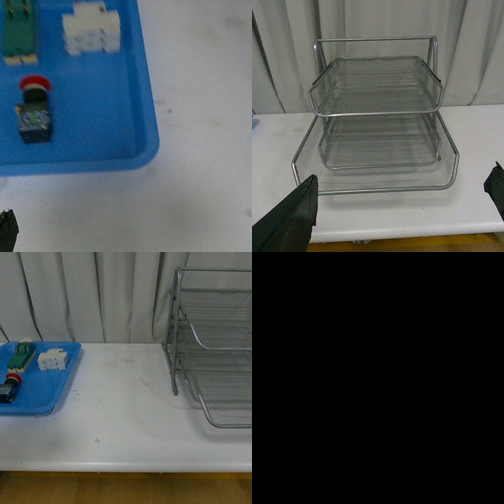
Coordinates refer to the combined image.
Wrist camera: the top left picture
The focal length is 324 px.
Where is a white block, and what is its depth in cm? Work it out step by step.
Pixel: (91, 28)
Endpoints: (63, 30), (119, 25)
Size in pixels = sqrt((119 - 63)**2 + (30 - 25)**2) = 56 px
Real size ~ 7.3 cm
Depth = focal length * real size / size in pixels = 324 * 7.3 / 56 = 42.2 cm
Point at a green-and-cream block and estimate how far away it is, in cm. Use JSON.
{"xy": [18, 23], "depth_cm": 42.5}
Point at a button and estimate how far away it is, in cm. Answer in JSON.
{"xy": [35, 111], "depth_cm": 34.8}
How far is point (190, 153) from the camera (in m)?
0.369
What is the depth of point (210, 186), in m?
0.348
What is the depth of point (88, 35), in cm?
41.8
